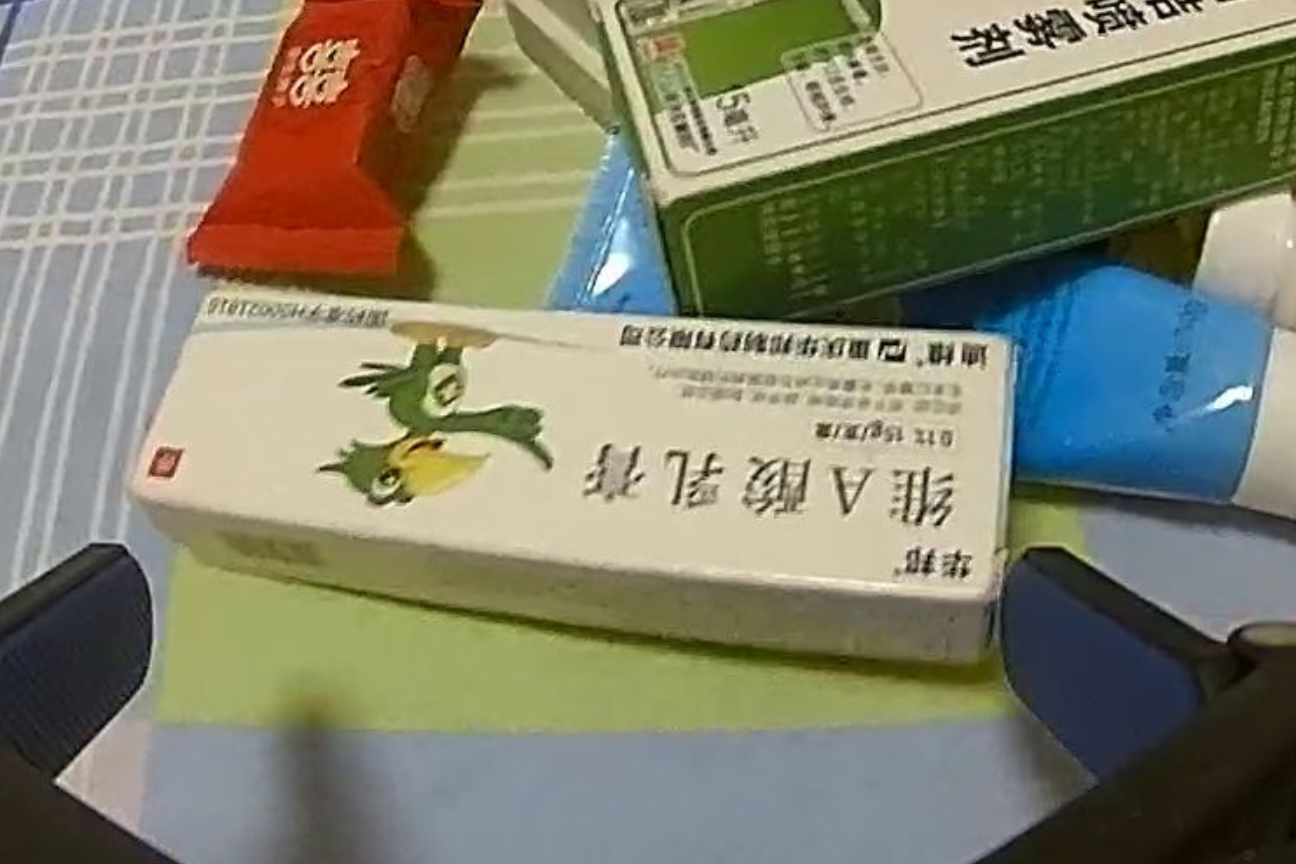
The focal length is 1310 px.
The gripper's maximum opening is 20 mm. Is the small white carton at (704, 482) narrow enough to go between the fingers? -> no
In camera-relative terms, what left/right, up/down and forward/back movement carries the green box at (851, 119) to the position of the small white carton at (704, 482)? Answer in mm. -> 21 mm to the left, 49 mm down, 8 mm back
